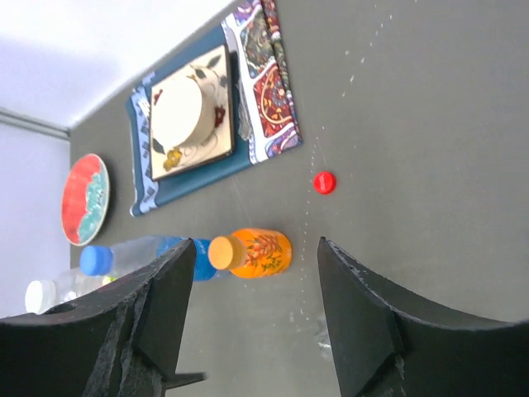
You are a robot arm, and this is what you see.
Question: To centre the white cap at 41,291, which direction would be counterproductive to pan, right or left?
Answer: right

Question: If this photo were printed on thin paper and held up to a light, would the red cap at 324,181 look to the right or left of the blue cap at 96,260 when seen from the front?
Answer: right

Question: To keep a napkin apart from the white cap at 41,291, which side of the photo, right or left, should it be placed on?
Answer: right

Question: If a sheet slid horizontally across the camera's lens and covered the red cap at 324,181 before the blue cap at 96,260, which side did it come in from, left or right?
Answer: right

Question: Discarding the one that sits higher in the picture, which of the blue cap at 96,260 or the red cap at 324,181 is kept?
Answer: the blue cap

